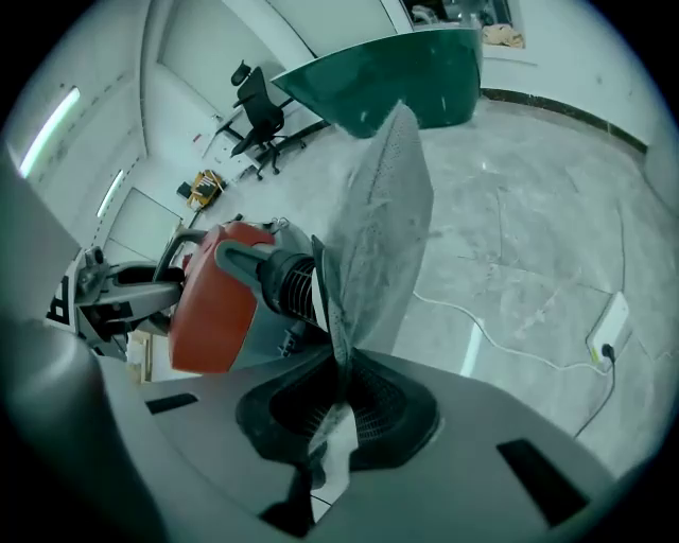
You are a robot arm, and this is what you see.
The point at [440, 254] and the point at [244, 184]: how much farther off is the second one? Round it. Looks like 155cm.
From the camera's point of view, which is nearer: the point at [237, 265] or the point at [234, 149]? The point at [237, 265] is in front.
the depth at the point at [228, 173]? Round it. Approximately 196cm.
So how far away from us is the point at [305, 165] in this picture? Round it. That's 113cm.
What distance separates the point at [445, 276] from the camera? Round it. 40cm.
